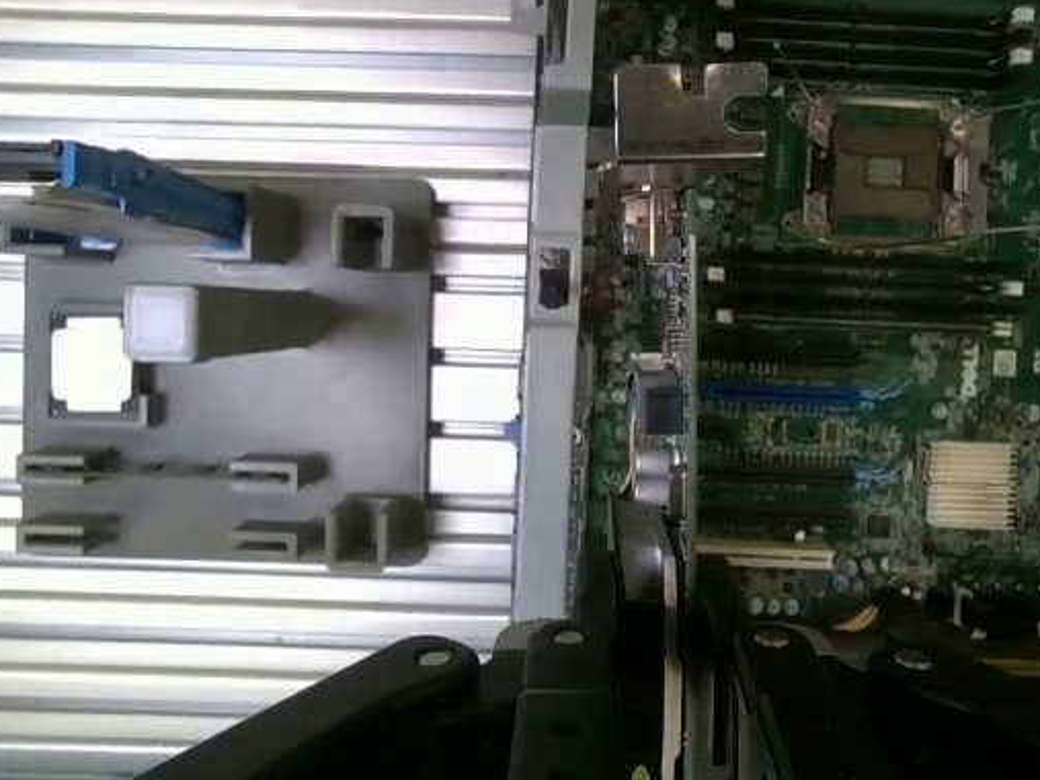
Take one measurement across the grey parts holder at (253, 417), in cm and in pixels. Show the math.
Real size ≈ 21.5 cm
Edge pixels: (27, 362), (426, 377)
Size in pixels = sqrt((426 - 27)^2 + (377 - 362)^2) = 399 px
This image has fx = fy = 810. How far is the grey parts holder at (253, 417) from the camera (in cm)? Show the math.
Distance from the camera = focal length * real size / size in pixels = 810 * 21.5 / 399 = 43.6 cm
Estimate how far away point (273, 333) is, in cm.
38.0
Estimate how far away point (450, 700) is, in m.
0.10
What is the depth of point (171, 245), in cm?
42.9
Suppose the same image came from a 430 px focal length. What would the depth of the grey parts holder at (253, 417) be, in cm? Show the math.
Distance from the camera = focal length * real size / size in pixels = 430 * 21.5 / 399 = 23.2 cm
